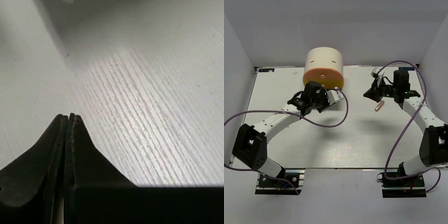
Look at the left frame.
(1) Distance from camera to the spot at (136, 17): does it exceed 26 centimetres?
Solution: yep
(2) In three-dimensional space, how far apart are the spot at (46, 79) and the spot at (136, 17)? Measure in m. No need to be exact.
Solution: 0.11 metres
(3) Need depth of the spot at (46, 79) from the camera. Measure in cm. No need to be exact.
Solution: 35 centimetres
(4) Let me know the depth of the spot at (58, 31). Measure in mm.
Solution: 358 millimetres
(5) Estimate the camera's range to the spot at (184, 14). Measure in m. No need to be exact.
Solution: 0.36 metres
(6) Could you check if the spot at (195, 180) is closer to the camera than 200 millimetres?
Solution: nope
